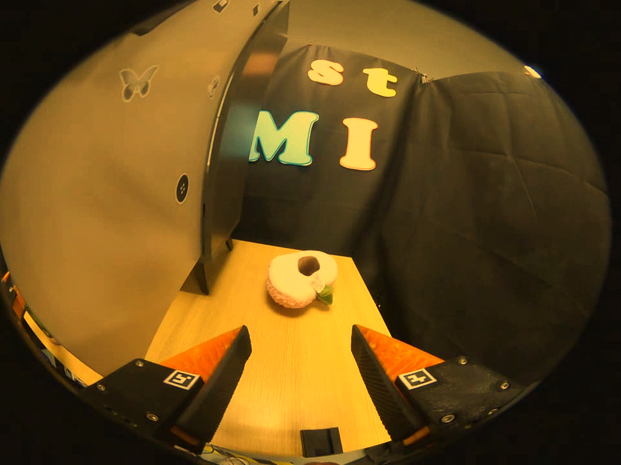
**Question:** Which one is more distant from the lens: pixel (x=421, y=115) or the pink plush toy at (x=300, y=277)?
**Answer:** pixel (x=421, y=115)

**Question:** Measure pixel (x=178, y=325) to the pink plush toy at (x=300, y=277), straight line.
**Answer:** 28.6cm

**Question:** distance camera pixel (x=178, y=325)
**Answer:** 30.9cm

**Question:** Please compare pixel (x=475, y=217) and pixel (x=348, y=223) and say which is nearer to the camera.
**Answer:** pixel (x=475, y=217)

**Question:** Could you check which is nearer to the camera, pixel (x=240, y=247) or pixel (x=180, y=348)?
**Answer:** pixel (x=180, y=348)

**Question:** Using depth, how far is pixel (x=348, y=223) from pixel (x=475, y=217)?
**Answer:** 52.8cm

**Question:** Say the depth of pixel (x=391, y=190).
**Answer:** 89.1cm

